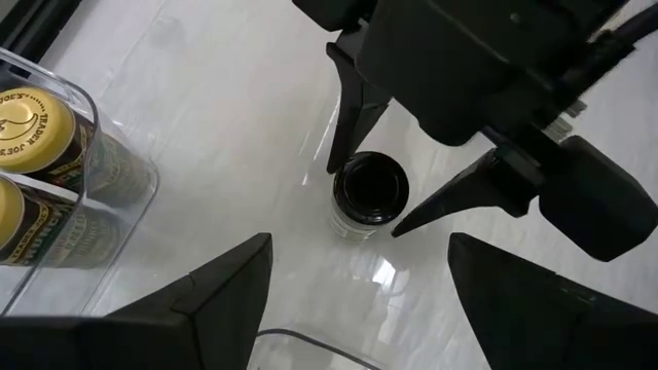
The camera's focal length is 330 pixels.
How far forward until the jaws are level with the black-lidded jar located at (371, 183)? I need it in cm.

9 cm

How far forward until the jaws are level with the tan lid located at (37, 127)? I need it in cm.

9 cm

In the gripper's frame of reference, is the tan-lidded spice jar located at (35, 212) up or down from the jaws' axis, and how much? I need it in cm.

2 cm down

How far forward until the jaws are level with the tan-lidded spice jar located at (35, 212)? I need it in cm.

8 cm

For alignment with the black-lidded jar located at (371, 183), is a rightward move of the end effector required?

yes

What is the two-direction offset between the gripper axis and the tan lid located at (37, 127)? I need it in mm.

173 mm left, then 25 mm up

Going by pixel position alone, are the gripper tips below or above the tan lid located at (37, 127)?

below

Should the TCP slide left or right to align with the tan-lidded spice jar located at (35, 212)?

left

